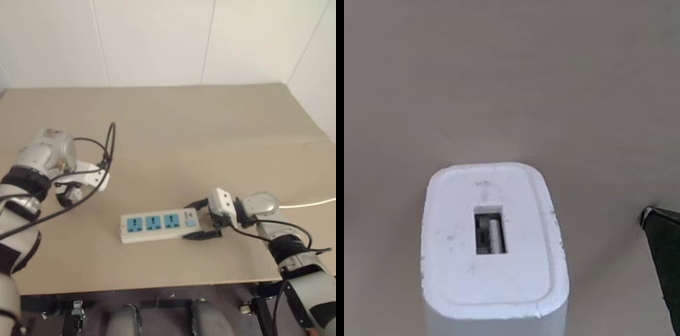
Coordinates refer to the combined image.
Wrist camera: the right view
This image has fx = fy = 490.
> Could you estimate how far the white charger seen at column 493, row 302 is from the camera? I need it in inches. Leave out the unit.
3.0
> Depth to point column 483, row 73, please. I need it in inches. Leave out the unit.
3.6
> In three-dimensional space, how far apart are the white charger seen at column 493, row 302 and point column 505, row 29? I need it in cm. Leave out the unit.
4.6
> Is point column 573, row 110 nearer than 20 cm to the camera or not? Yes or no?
Yes
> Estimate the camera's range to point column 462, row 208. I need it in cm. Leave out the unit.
8.8
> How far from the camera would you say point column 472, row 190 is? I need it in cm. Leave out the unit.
9.1
